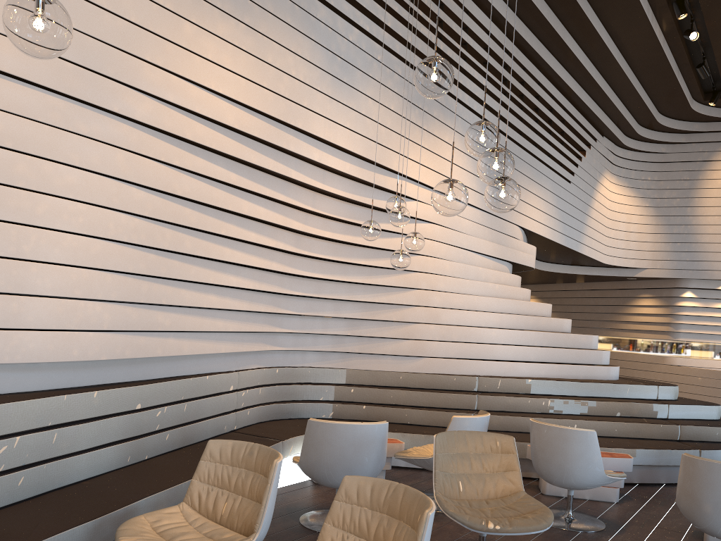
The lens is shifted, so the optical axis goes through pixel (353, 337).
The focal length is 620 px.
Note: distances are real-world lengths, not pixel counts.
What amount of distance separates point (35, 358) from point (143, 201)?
1168 millimetres

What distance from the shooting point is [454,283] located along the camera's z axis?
6941 mm

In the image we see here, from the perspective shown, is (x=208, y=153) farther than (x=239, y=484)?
Yes

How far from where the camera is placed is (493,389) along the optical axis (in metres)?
6.74

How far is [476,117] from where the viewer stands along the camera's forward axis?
24.0ft

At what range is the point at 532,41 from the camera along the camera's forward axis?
8292mm

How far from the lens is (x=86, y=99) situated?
11.2 ft

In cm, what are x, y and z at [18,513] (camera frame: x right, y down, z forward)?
(-164, 86, 304)

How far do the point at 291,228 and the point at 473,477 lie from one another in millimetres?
2623

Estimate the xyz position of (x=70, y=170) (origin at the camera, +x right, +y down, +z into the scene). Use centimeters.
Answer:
(-154, -91, 338)

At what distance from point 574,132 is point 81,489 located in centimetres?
990

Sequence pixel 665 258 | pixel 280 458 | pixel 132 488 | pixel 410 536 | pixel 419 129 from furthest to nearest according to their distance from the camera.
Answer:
pixel 665 258 > pixel 419 129 > pixel 132 488 > pixel 280 458 > pixel 410 536

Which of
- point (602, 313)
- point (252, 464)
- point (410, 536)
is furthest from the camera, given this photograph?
point (602, 313)

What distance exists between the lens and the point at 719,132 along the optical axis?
12.2 meters

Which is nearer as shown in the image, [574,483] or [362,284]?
[574,483]

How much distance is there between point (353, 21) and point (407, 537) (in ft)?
14.9

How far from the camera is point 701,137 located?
12293 millimetres

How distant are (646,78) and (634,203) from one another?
2939mm

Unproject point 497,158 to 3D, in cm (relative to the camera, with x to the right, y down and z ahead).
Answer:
(64, -79, 274)

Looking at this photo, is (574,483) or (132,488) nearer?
(132,488)

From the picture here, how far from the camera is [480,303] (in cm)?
711

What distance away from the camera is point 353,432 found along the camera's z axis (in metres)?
4.03

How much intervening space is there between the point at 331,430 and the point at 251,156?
2.09 meters
